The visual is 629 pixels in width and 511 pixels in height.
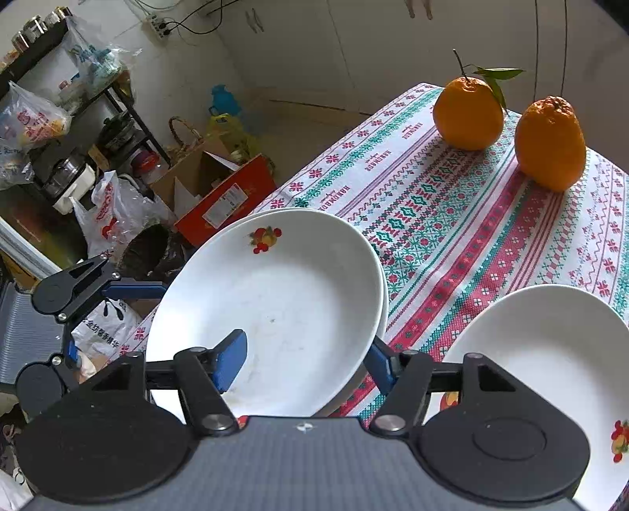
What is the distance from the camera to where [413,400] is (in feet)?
0.22

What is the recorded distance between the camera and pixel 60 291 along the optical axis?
0.590ft

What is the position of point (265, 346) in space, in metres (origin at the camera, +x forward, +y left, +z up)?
(0.181, 0.025, -0.048)

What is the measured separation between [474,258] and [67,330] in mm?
322

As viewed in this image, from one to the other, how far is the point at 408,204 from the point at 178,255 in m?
0.73

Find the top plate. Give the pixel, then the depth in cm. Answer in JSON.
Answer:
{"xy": [275, 307], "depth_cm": 19.7}

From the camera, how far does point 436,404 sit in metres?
0.14

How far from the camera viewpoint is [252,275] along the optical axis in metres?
0.22

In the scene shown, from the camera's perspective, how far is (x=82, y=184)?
0.92 metres

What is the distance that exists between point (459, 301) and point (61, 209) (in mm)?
1358

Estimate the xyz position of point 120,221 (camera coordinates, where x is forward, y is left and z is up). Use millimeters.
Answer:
(961, 713, 190)

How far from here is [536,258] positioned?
0.18 m

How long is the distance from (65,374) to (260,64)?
5.398 feet

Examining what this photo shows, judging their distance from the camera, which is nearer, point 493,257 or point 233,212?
point 493,257

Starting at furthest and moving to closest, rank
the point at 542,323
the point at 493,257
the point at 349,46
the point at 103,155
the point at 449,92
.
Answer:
the point at 103,155, the point at 349,46, the point at 449,92, the point at 493,257, the point at 542,323

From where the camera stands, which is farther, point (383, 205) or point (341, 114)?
point (341, 114)

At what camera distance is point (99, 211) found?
901mm

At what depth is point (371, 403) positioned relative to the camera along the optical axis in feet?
0.58
